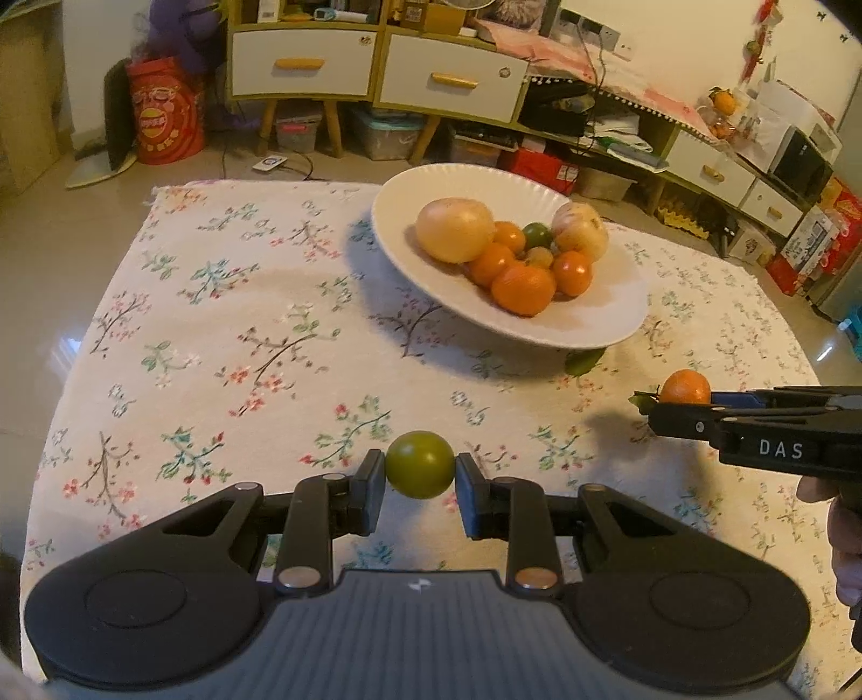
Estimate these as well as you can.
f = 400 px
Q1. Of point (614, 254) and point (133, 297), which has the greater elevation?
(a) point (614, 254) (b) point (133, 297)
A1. (a) point (614, 254)

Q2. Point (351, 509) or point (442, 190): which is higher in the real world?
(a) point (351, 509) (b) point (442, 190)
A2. (a) point (351, 509)

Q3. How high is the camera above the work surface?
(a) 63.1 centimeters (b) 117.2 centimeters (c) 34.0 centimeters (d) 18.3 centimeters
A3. (d) 18.3 centimeters

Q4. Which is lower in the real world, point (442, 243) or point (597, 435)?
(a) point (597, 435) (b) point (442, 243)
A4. (a) point (597, 435)

